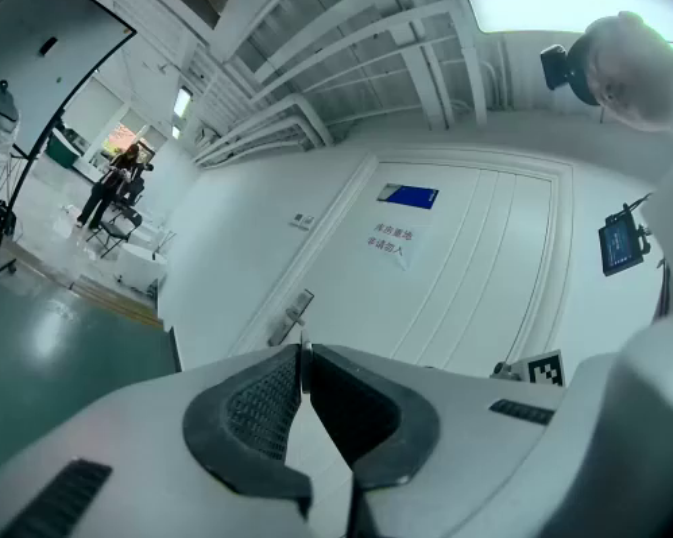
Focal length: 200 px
> Find the real distance, not the image one, between the door lock at (x=290, y=316) and the point at (x=354, y=148). No need to be exact. Write numbers in words.
one hundred twenty-four centimetres
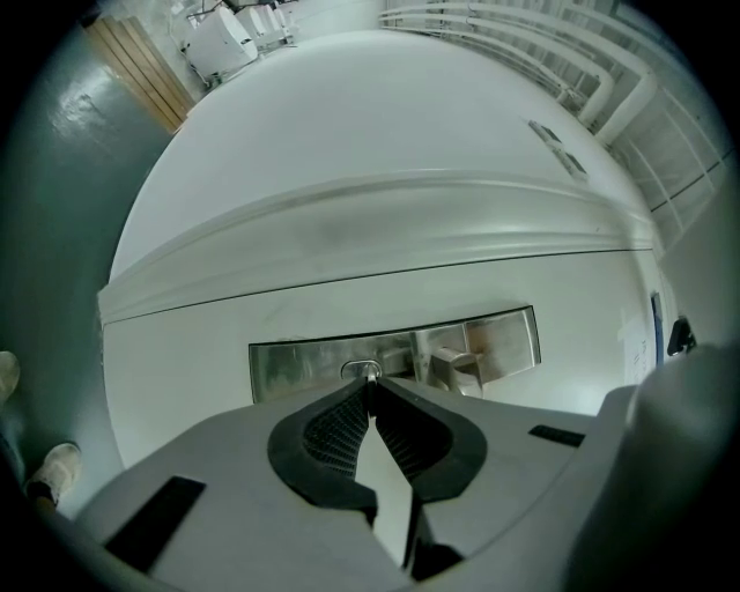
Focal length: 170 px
> Find the real distance, not the image one, between the keyhole at (x=348, y=369) and the steel lock plate at (x=295, y=368). No need to be exact. Write numbers in words.
five centimetres
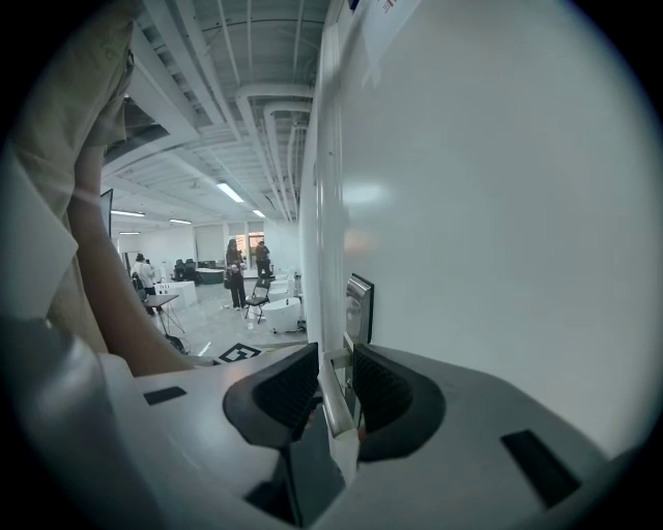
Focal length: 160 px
> Find the real distance, not the image one, between the door handle at (x=333, y=403) and the point at (x=454, y=177). No need to be exact. Write numbers in words.
twenty-four centimetres
